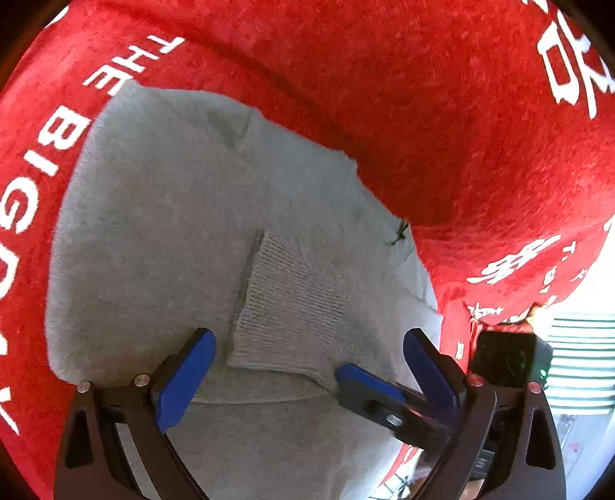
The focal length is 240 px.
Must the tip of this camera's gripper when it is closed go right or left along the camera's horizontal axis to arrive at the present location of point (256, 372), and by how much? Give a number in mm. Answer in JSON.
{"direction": "left", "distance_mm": 32}

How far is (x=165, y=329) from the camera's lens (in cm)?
9.5

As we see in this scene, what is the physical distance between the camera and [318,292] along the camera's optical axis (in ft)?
0.579

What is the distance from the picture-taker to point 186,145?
0.360 ft

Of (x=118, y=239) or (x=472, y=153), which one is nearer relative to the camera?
(x=118, y=239)

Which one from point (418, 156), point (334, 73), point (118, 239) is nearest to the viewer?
point (118, 239)

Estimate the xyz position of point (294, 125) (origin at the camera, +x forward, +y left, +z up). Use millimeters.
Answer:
(176, 12, 110)

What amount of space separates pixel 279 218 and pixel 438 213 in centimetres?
20.7

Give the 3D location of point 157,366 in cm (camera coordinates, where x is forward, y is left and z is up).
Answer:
(8.7, 7.4, -5.4)

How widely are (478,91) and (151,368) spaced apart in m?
0.270

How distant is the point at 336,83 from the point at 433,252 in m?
0.302

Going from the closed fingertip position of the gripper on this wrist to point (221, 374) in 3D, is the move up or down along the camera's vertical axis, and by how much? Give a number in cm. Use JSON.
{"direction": "down", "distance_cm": 3.2}

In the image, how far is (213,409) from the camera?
0.346 ft

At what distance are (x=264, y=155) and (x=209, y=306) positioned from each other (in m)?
0.106

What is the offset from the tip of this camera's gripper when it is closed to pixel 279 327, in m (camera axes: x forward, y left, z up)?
(0.016, 0.019, -0.011)

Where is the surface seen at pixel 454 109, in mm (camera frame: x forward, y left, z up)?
(129, -113, 114)

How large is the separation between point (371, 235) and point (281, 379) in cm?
17.1

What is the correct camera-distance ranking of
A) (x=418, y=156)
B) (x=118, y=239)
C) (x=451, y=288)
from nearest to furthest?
(x=118, y=239)
(x=418, y=156)
(x=451, y=288)

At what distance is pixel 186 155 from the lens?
0.110 m

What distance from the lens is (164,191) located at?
0.330 feet

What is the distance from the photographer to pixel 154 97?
0.092 m

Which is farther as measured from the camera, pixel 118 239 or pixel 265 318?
pixel 265 318

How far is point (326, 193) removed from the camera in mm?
197

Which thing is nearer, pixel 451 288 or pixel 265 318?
pixel 265 318

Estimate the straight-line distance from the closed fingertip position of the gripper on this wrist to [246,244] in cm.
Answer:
5.6

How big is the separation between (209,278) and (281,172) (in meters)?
0.092

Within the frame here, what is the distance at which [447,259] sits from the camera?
0.350m
